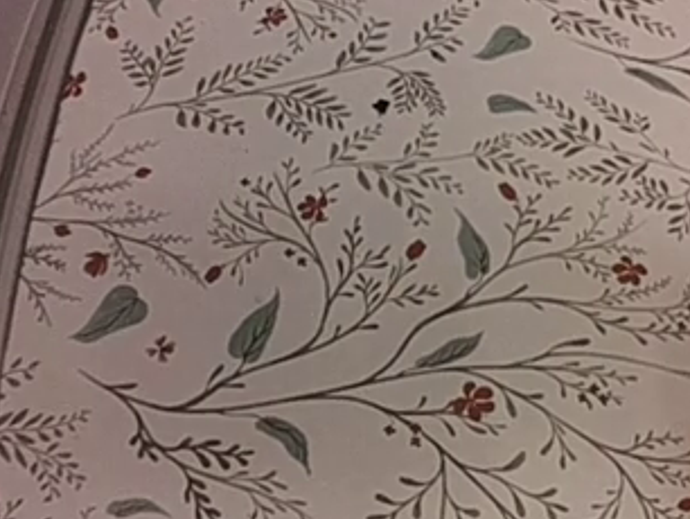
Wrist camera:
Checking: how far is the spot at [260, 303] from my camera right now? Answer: Approximately 31.1cm
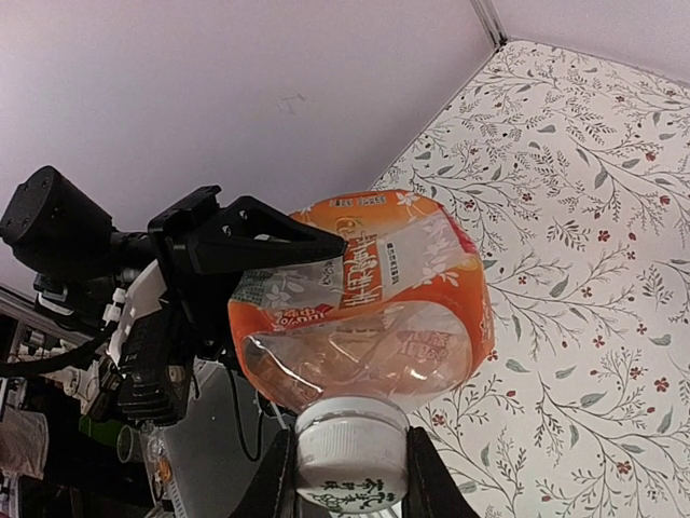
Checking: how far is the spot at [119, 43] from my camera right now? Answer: Approximately 39.8cm
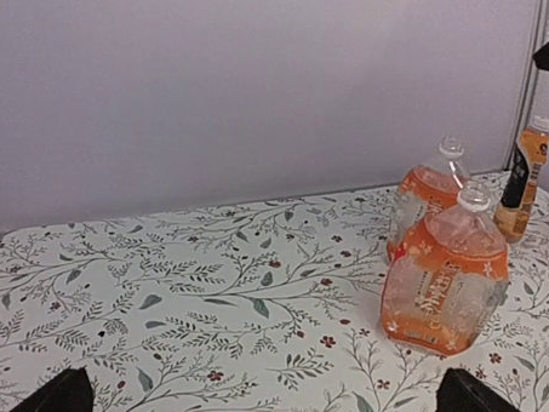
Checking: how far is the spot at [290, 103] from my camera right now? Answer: Approximately 66.9cm
